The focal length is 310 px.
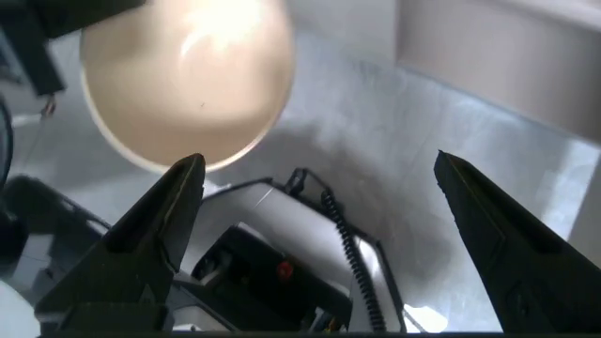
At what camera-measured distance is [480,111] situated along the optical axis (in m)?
0.68

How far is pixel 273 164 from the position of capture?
821 millimetres

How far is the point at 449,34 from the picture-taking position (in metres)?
0.57

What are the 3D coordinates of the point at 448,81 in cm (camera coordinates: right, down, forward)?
(27.6, -16.5, 57.1)

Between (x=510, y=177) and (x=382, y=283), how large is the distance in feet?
1.31

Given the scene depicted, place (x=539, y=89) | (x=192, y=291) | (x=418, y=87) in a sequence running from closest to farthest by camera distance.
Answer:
(x=192, y=291), (x=539, y=89), (x=418, y=87)

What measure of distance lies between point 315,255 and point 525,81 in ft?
1.56

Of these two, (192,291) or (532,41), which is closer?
(192,291)

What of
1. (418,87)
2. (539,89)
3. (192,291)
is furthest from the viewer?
(418,87)

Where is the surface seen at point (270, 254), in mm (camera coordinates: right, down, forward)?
(-55, 160, 573)

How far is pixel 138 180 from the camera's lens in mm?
794

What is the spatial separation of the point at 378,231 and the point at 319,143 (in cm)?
26.2

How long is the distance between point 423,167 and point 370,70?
0.872 feet

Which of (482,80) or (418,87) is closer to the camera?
(482,80)

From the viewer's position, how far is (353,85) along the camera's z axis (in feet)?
2.50

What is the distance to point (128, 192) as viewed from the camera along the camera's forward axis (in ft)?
2.57

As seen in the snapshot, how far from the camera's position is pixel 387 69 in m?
0.74

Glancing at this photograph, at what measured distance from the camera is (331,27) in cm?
57.4

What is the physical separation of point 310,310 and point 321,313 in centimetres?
2.0

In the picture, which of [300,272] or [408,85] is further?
[408,85]

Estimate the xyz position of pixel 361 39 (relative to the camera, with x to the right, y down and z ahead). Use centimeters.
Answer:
(11.1, -23.6, 55.9)

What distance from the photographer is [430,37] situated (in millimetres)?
576

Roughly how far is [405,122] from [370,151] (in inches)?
4.15
